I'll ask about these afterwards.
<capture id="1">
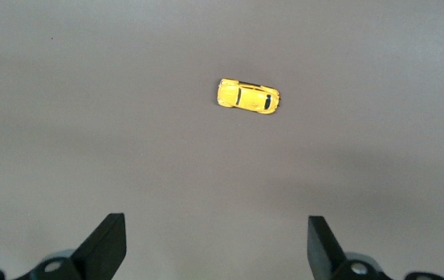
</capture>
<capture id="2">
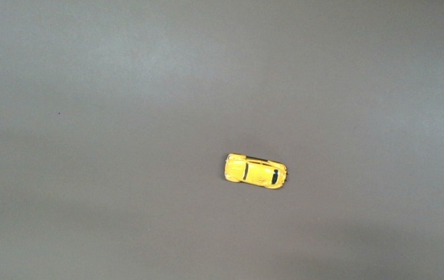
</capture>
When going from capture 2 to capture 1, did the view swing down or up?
down
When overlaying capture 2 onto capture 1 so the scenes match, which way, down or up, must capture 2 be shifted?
up
